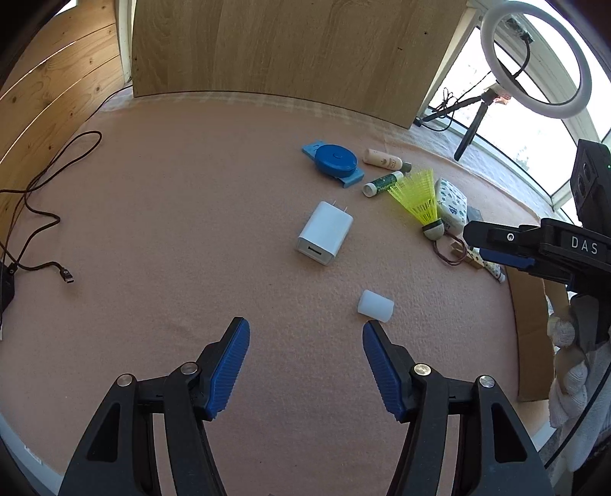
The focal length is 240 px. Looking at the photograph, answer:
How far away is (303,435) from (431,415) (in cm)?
13.1

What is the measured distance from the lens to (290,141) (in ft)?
0.91

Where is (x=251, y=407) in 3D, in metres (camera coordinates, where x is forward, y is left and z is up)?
(0.144, 0.041, -0.106)

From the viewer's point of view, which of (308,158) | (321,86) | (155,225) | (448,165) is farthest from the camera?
(448,165)

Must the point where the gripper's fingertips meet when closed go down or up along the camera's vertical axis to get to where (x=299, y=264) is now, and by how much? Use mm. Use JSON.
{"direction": "up", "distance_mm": 31}

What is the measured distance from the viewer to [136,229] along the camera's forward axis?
18.0 cm

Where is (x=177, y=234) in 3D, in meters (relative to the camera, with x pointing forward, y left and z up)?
(0.189, 0.116, 0.024)

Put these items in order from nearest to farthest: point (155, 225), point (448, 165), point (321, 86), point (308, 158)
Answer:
point (155, 225) → point (308, 158) → point (321, 86) → point (448, 165)

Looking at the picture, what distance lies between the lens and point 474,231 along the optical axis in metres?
0.14

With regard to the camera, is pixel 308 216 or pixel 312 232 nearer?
pixel 312 232

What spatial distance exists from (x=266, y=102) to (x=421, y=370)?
402 millimetres

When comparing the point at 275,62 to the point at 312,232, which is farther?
the point at 275,62

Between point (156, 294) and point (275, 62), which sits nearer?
point (156, 294)

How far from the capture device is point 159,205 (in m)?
0.20

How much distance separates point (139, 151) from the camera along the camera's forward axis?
0.22 metres

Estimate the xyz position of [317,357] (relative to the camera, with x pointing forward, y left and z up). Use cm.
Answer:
(17.2, -0.9, -7.5)

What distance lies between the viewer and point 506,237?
113 mm

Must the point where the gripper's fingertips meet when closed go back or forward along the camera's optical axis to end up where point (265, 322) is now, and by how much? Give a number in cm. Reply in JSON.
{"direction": "forward", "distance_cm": 4.5}

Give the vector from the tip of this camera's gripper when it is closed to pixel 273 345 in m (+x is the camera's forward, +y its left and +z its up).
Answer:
(0.038, 0.025, -0.029)

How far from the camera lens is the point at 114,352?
132mm

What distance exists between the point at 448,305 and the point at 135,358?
0.987ft

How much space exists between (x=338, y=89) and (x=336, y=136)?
122 millimetres

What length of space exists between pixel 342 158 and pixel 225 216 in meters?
0.15

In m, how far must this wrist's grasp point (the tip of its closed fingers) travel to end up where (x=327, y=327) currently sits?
0.06

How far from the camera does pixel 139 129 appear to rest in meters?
0.24

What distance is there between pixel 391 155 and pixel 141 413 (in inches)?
13.61

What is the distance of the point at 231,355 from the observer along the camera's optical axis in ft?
0.29
